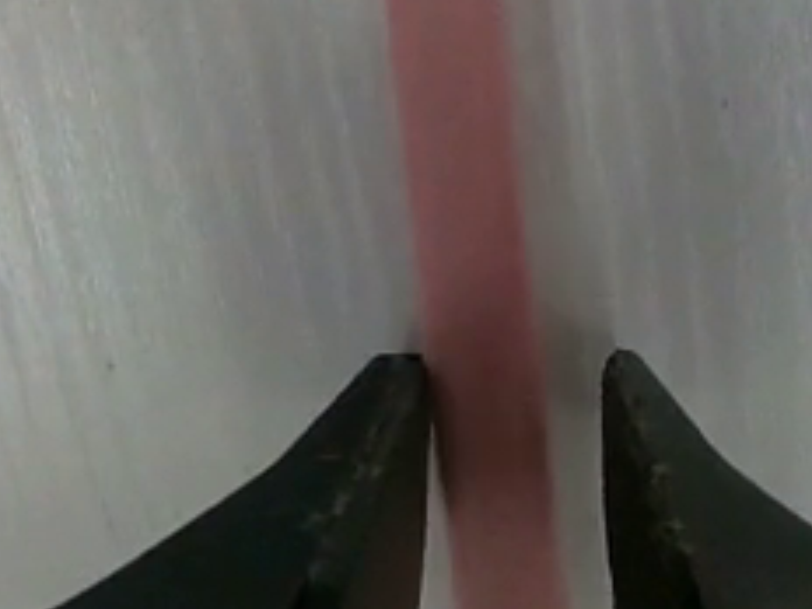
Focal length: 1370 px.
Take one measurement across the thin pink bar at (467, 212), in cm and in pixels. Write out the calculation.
Actual span ≈ 1.2 cm
Endpoints: (410, 218), (518, 207)
Span in pixels = √((518 - 410)² + (218 - 207)²) = 109 px
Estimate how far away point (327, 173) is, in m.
0.15
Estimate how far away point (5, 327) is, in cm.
15.3
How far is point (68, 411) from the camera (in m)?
0.15
